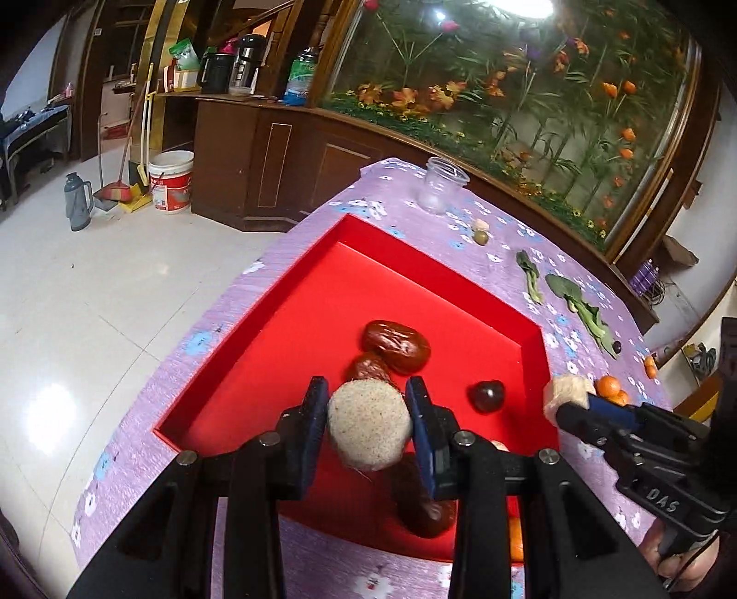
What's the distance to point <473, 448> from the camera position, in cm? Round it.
About 7 centimetres.
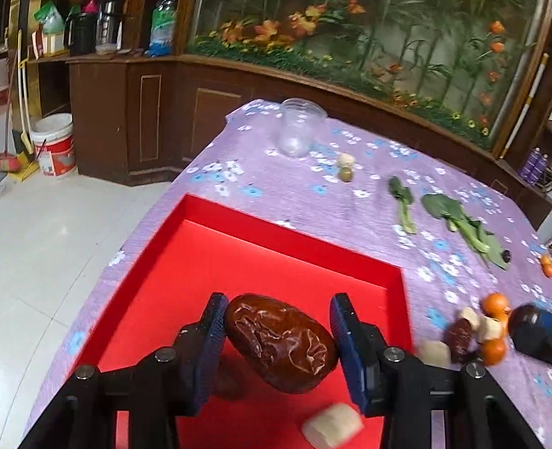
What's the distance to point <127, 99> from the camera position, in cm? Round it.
About 114 centimetres.
